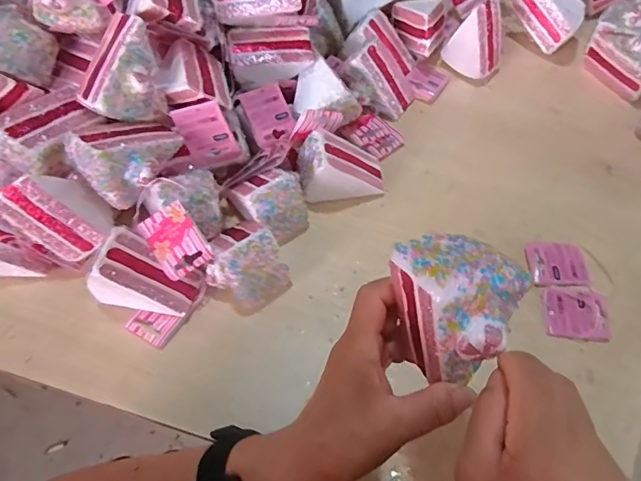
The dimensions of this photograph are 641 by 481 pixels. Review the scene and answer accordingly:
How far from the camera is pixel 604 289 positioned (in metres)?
0.45

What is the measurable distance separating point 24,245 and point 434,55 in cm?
50.7

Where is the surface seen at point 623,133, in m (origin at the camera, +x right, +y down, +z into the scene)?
(0.371, -0.130, 0.556)

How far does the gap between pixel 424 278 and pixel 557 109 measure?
457mm

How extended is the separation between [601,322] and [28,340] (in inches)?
20.42

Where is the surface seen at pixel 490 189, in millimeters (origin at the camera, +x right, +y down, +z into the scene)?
(193, -58, 525)

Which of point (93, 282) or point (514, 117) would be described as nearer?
point (93, 282)

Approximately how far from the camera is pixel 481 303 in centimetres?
24.0

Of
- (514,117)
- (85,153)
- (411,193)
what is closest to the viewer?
(85,153)

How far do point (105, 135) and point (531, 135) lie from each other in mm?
458

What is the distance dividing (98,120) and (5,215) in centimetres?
11.0

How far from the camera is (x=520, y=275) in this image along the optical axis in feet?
0.82

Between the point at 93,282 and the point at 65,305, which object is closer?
the point at 93,282

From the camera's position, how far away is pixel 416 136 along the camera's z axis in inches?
21.74

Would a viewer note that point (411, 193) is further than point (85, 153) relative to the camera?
Yes

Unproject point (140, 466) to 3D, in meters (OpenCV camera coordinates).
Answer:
(-0.117, 0.149, 0.324)

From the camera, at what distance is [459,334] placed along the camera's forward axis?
24.3 cm

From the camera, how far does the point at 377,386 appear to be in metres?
0.26

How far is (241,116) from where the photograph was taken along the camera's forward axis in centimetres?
48.3

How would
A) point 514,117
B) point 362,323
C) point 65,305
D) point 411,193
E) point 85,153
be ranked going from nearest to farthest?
point 362,323 < point 85,153 < point 65,305 < point 411,193 < point 514,117

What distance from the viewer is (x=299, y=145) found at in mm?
502

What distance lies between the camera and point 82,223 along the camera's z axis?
41.7cm

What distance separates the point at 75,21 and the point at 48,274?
22.5cm
